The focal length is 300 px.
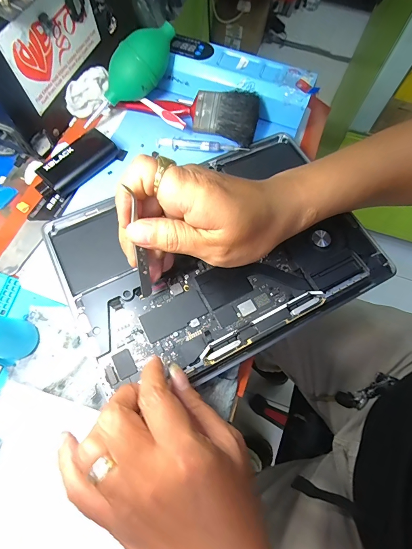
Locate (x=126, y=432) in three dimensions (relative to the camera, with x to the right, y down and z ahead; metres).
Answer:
(-0.046, 0.092, 0.175)

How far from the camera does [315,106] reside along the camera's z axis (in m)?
0.412

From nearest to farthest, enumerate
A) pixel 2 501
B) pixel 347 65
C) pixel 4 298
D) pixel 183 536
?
1. pixel 183 536
2. pixel 2 501
3. pixel 4 298
4. pixel 347 65

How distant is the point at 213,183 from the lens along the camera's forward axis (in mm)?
191

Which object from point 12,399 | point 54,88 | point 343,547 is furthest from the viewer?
point 343,547

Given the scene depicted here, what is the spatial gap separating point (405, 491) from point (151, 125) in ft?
1.628

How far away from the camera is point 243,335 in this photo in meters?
0.271

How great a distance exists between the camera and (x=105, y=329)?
268 millimetres

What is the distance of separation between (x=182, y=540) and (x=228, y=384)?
0.122 meters

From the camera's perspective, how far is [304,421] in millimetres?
573

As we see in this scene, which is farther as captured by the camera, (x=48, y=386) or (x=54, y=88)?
(x=54, y=88)

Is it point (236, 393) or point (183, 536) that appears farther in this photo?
point (236, 393)

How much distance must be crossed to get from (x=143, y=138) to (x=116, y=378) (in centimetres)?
27.9

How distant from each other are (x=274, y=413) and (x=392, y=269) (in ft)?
2.473

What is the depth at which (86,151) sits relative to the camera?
0.334 meters

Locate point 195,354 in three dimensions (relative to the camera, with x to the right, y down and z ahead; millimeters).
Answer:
(-9, 70, 263)

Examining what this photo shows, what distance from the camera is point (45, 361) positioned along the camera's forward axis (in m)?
0.275

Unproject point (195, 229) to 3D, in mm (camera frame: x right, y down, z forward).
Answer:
(-7, -30, 202)

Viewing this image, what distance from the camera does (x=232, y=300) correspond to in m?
0.284

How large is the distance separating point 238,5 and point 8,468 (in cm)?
185.9

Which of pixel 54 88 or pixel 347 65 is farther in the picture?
pixel 347 65

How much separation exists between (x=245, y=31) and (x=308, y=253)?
1.640m

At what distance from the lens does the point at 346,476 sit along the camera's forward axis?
44.1 cm
